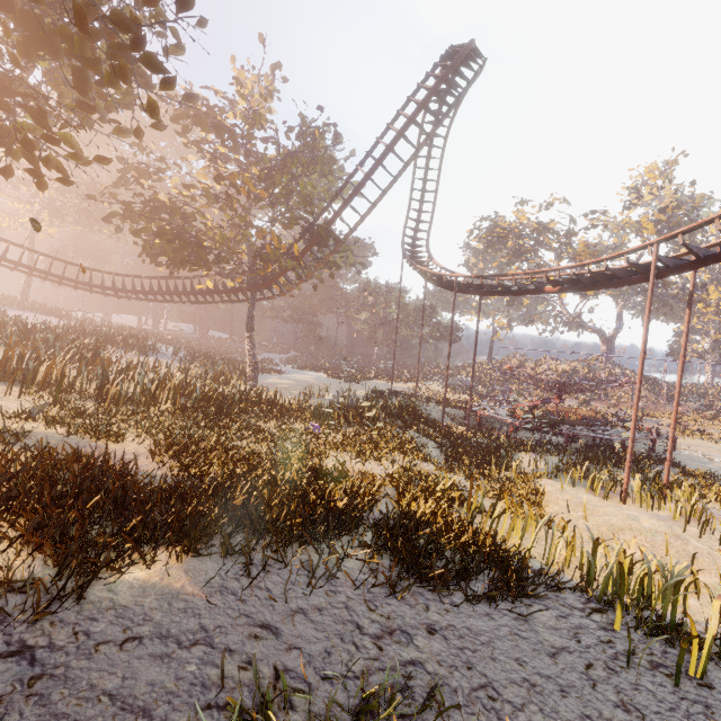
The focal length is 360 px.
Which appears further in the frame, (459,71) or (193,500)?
(459,71)

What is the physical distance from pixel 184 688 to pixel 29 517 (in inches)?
121

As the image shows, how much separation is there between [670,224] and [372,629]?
72398mm

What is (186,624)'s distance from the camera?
11.8ft

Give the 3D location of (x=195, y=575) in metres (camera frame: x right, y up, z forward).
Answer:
(-2.00, -2.61, 4.38)

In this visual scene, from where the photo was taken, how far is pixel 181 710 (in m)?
2.77

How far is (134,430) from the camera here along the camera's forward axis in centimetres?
973

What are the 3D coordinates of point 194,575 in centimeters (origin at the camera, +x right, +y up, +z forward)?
(-201, -260, 437)

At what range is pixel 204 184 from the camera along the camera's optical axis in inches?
864

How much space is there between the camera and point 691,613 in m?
7.32

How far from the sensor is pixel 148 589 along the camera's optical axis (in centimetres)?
396

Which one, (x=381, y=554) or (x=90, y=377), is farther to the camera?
(x=90, y=377)

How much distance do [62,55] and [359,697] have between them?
31.5ft

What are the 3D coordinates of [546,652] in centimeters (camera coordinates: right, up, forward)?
(223, -349, 431)

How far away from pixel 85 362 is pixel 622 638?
18.0m

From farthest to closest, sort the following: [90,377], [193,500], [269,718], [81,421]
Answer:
1. [90,377]
2. [81,421]
3. [193,500]
4. [269,718]

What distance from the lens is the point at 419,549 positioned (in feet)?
19.0

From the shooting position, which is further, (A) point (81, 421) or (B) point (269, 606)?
(A) point (81, 421)

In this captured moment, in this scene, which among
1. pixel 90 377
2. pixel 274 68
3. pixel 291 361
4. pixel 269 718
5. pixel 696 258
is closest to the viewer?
pixel 269 718

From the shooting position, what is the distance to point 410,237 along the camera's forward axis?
31047 millimetres

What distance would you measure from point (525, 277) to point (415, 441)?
11489mm

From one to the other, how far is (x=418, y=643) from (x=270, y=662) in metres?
1.66

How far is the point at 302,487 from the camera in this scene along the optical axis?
7.62 metres
